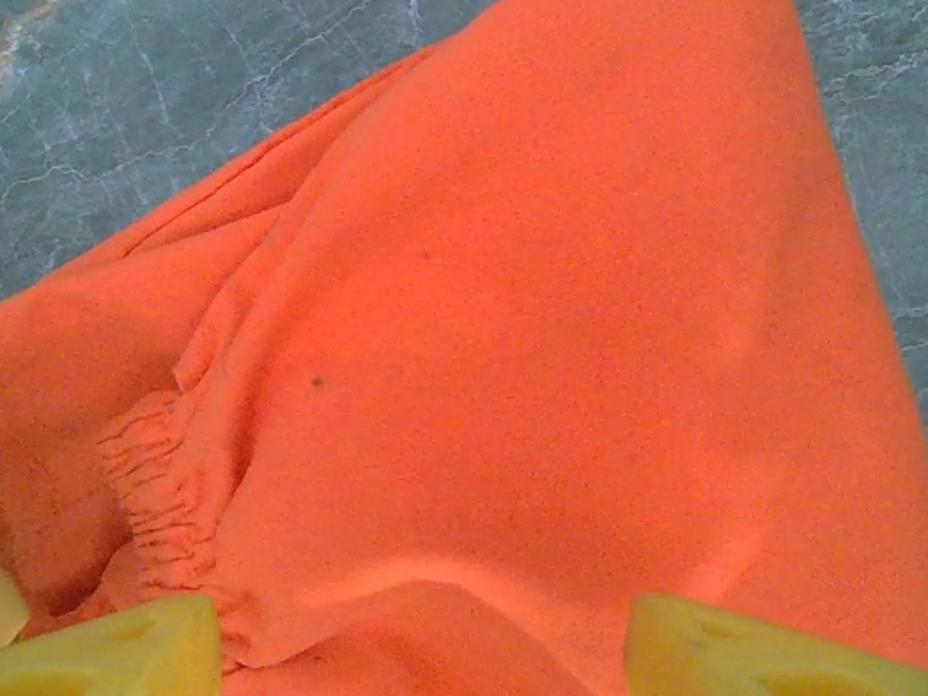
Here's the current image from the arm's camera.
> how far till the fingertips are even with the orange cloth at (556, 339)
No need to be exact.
76 mm
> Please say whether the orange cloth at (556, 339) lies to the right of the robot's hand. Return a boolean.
true
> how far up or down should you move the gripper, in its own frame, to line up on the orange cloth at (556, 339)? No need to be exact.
9 mm up
